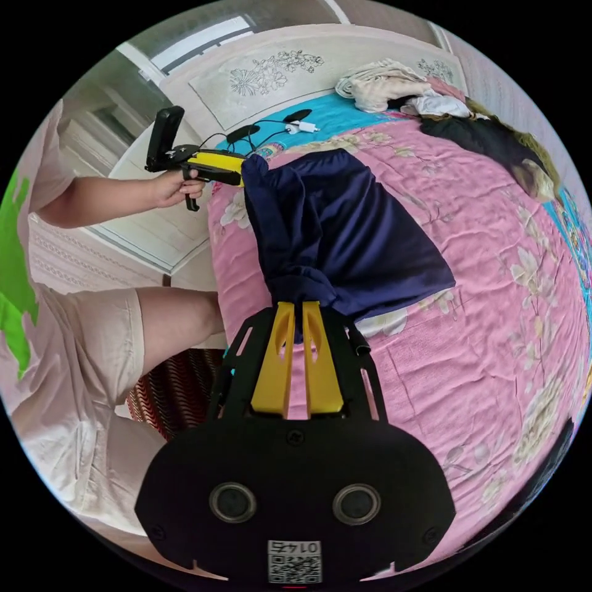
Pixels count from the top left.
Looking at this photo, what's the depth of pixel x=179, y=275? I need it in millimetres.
1390 millimetres
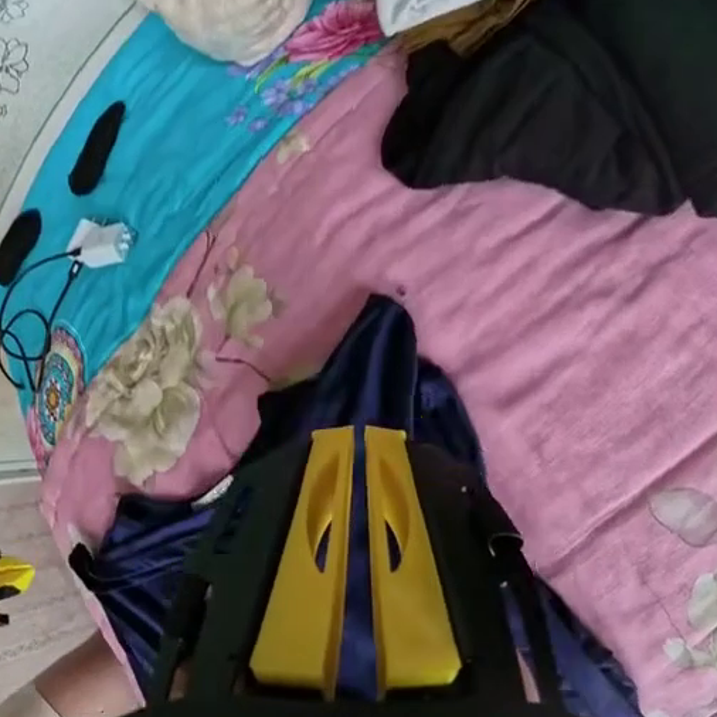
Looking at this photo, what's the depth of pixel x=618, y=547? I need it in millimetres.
183 millimetres
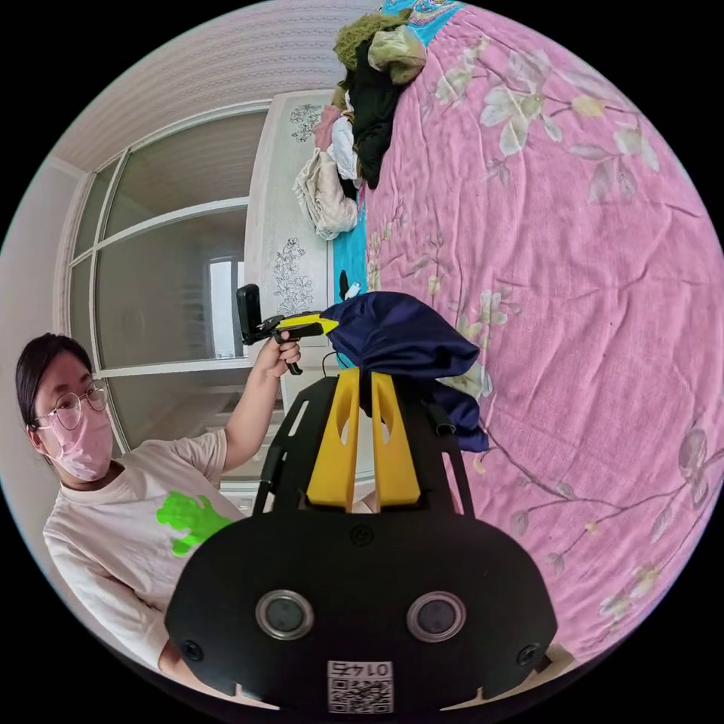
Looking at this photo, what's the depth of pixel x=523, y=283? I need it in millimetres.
143 millimetres
